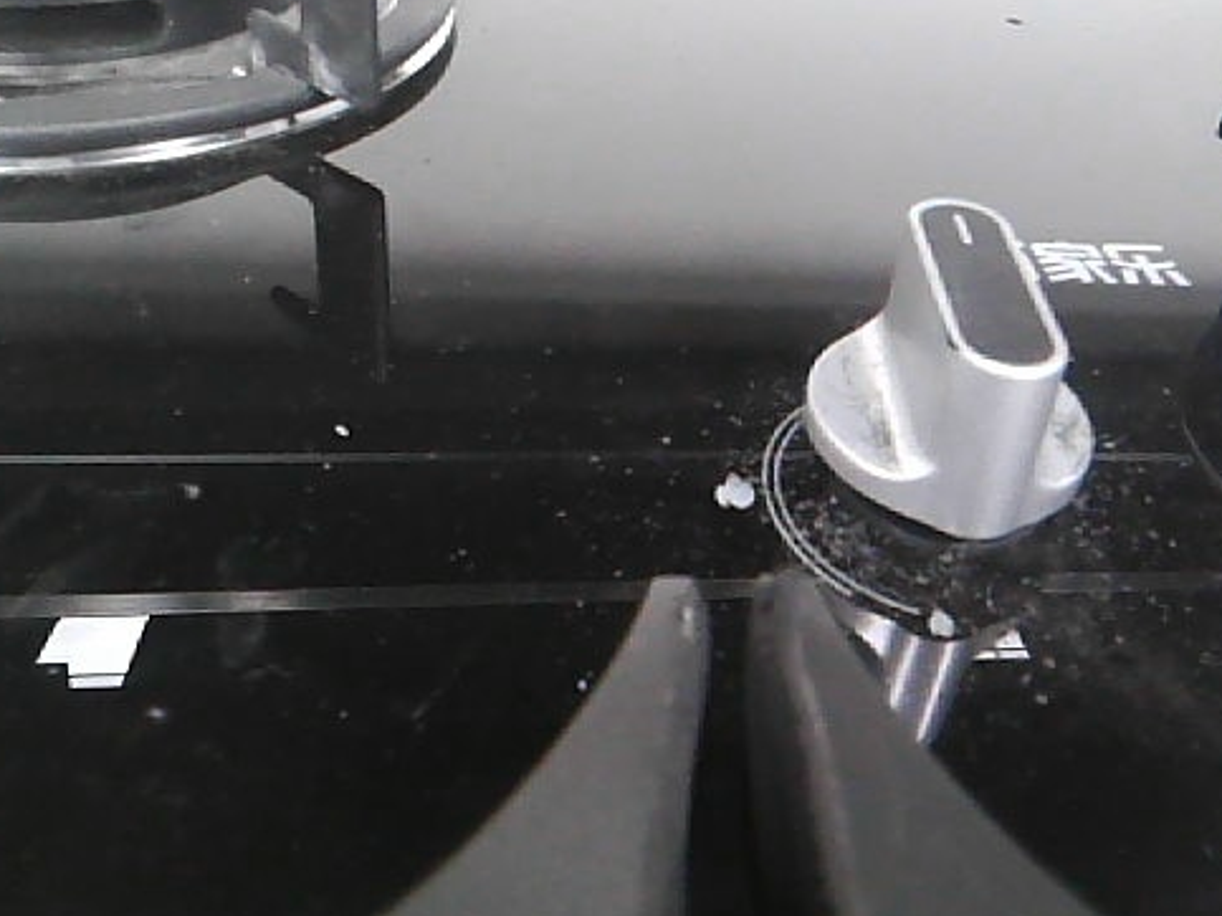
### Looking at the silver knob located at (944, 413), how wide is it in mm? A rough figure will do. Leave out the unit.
36

